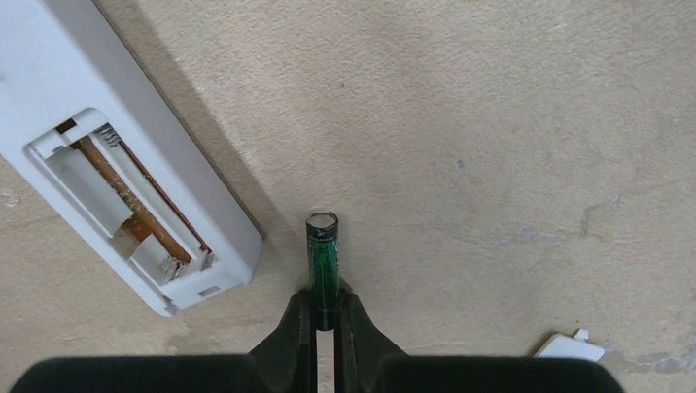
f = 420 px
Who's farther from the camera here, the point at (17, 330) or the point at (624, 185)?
The point at (17, 330) sits farther back.
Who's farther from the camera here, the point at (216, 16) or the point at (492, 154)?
The point at (492, 154) sits farther back.
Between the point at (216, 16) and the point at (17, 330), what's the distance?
My estimate is 143 mm.
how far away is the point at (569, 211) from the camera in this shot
Around 136 mm.
